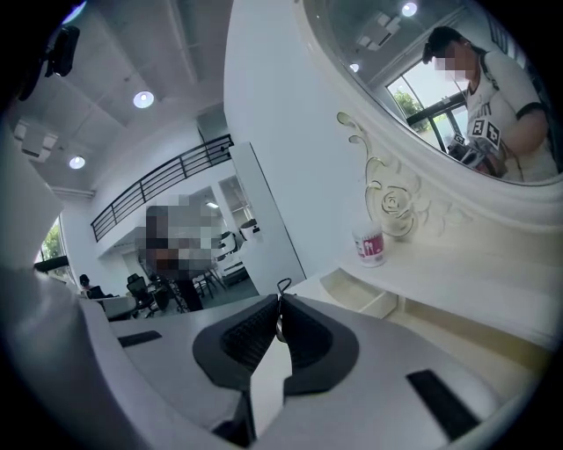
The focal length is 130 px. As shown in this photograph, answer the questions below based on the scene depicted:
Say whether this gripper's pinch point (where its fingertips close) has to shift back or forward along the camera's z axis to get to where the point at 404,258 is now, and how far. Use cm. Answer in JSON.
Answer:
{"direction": "forward", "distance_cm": 8.5}

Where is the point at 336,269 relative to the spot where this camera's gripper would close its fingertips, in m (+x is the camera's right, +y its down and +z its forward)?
(0.142, 0.056, 0.202)

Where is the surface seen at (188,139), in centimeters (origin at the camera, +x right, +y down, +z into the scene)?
(-286.4, -265.4, 313.7)

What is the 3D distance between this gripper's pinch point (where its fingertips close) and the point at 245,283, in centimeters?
270.6

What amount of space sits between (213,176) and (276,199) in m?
2.759

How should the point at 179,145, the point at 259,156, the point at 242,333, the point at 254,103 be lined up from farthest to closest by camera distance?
the point at 179,145, the point at 259,156, the point at 254,103, the point at 242,333

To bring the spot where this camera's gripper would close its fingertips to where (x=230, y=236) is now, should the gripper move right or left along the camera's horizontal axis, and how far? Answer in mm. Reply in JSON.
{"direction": "left", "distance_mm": 1100}

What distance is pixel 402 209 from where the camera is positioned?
7.94 inches

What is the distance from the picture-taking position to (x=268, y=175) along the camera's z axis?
1248mm

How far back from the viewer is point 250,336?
0.075m

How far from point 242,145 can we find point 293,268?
158.1cm

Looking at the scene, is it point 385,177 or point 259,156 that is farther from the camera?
point 259,156

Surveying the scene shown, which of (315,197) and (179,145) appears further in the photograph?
(179,145)

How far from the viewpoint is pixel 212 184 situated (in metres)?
3.189

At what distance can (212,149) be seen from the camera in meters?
3.297

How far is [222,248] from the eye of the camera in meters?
2.532

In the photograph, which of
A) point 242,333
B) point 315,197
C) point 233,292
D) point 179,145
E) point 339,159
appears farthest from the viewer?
point 179,145

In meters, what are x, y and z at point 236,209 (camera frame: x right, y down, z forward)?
(-1.201, -0.423, 3.341)

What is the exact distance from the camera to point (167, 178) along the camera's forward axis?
2.989m

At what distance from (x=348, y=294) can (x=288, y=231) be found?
3.834 feet

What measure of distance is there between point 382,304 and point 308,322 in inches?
7.39

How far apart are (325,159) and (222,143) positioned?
4.124 metres

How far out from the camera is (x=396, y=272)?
0.581 feet

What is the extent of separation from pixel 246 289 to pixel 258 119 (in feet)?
8.171

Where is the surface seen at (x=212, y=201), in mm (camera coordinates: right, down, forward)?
(-1884, -652, 3314)

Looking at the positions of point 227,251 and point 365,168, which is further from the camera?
point 227,251

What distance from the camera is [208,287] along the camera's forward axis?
2.369 m
